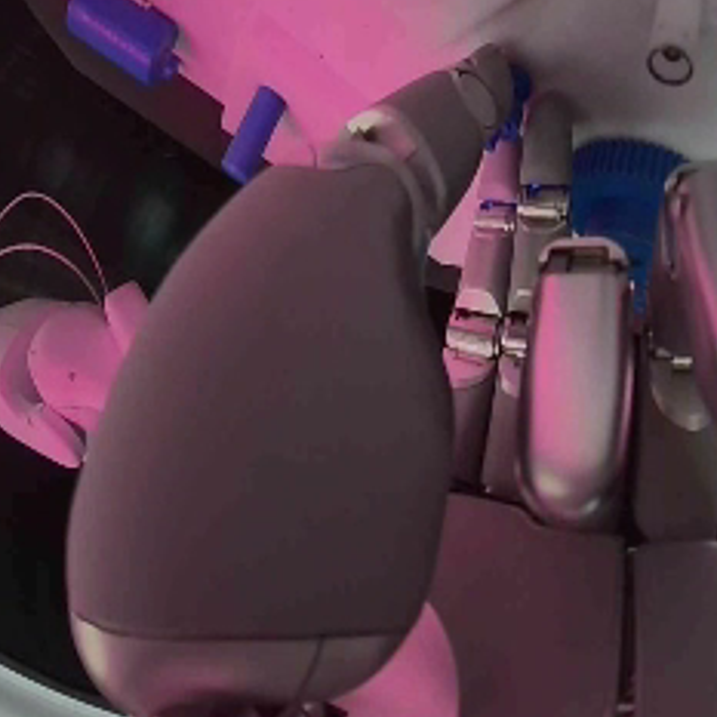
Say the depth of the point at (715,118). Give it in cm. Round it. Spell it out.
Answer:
eight centimetres
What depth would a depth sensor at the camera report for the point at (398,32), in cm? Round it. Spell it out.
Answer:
eleven centimetres
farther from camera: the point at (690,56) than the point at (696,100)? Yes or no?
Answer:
no
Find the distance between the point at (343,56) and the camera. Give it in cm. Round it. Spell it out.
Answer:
fourteen centimetres
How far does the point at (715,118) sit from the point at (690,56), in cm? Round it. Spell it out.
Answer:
four centimetres
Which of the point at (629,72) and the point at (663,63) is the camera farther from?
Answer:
the point at (629,72)
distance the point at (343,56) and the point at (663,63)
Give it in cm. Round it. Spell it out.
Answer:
twelve centimetres
